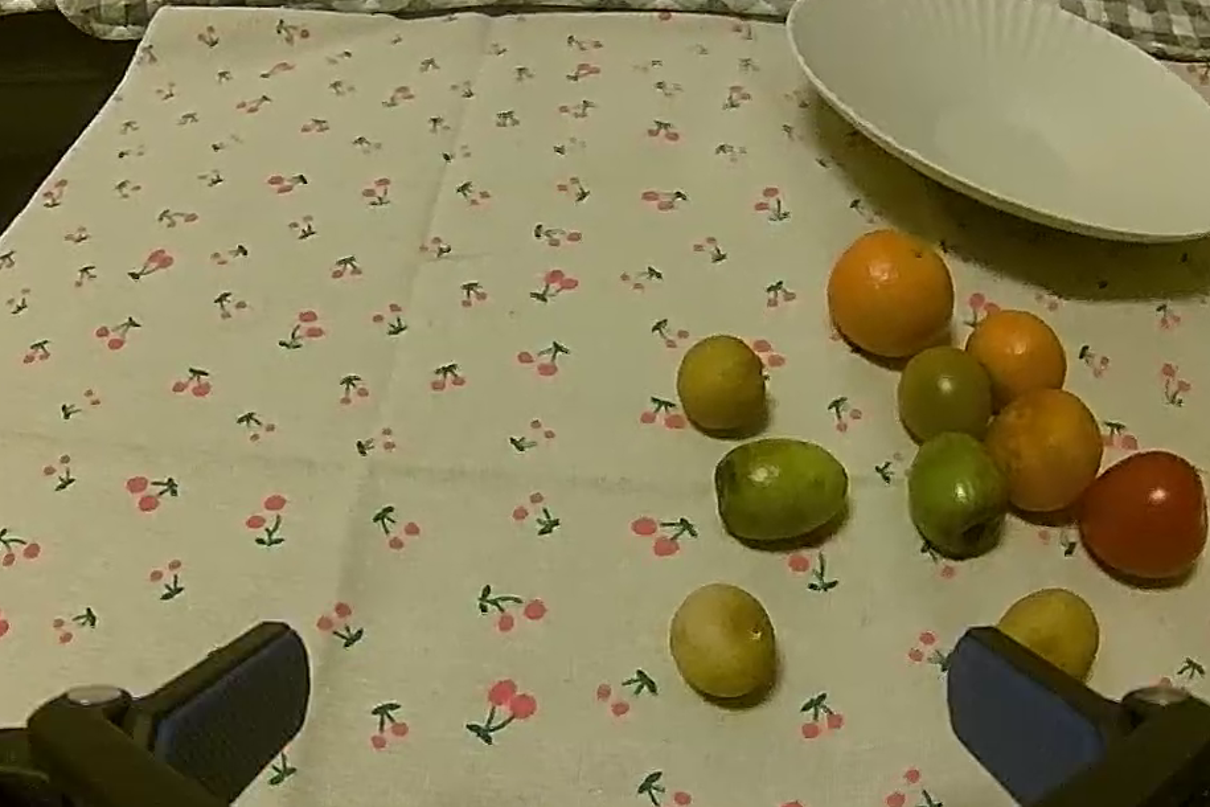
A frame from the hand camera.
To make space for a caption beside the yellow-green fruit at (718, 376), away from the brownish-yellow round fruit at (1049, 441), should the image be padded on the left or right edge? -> left
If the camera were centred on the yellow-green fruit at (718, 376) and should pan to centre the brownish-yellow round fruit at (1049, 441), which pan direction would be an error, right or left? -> left
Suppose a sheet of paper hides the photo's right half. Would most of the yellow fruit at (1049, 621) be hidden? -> yes
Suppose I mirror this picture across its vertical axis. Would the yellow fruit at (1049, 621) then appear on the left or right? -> left
